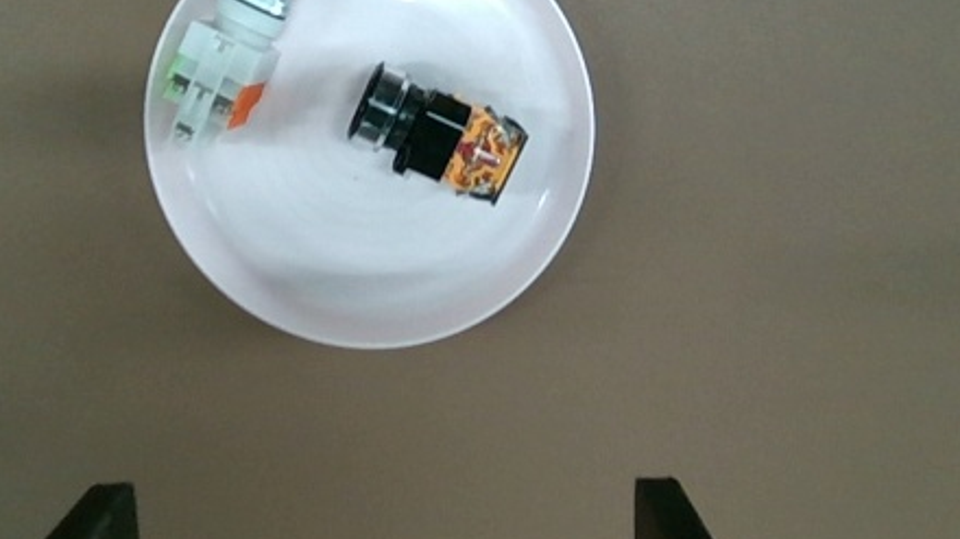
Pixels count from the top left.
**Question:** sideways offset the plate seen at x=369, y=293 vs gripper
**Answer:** Left 1.9 centimetres.

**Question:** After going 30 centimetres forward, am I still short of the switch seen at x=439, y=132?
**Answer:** No.

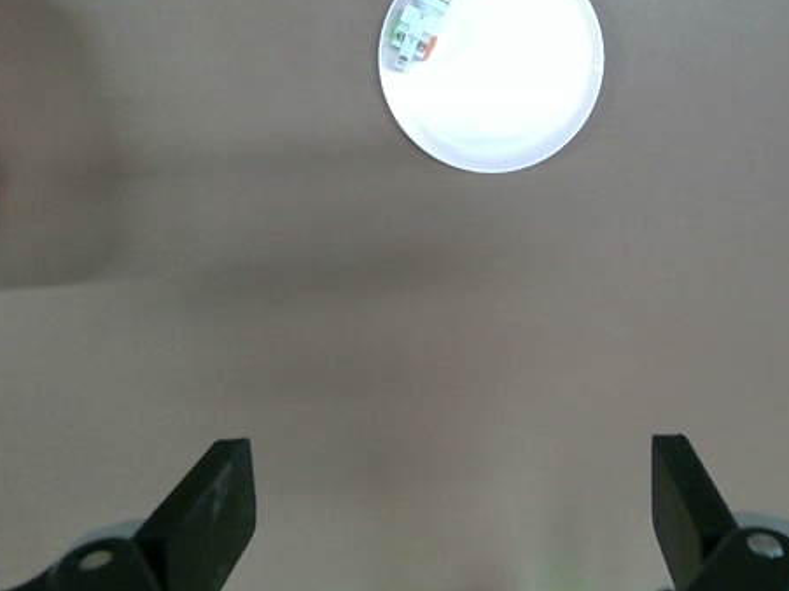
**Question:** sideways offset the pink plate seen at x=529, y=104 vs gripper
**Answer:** Right 4.2 centimetres.

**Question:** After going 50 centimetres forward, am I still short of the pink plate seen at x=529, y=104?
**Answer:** No.

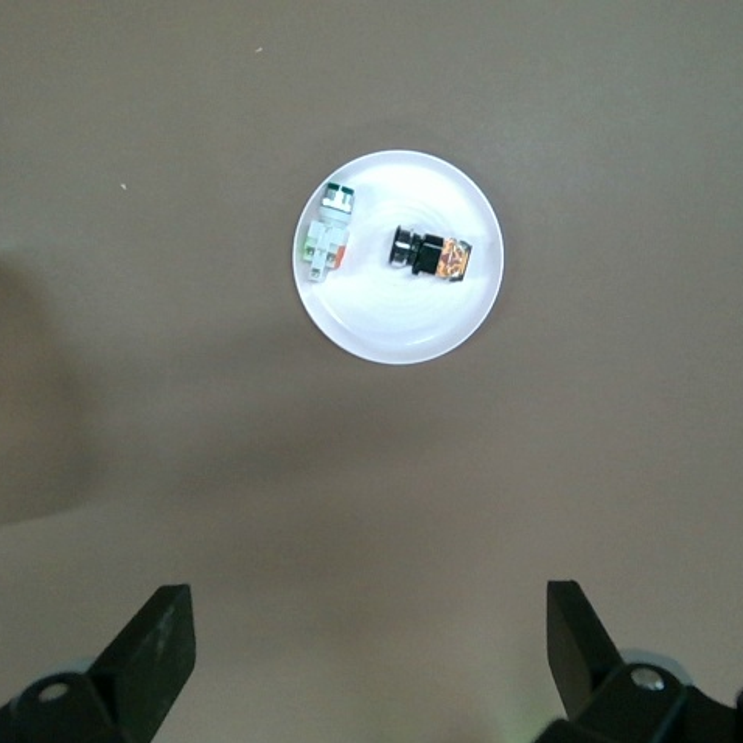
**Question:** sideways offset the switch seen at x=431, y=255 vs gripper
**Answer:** Right 3.3 centimetres.

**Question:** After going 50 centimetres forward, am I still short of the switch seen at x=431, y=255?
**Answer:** No.

